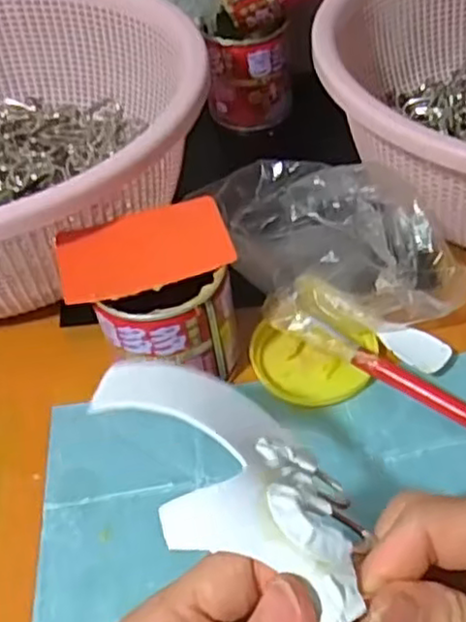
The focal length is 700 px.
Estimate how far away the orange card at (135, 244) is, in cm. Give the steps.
Endpoints: (59, 277), (226, 226)
Actual size ≈ 8.4 cm
Size in pixels = √((226 - 59)² + (277 - 226)²) = 175 px
Distance from the camera = focal length × actual size / size in pixels = 700 × 8.4 / 175 = 33.6 cm
